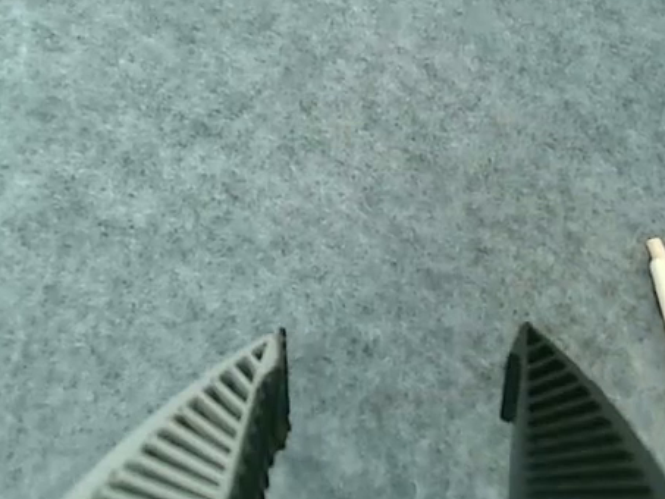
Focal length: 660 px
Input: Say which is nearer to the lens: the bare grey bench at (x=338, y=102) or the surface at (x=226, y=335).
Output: the surface at (x=226, y=335)
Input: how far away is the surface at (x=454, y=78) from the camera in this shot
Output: 20 cm
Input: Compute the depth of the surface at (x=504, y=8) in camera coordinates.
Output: 21 cm
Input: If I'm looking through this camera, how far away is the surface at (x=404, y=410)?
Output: 16 cm
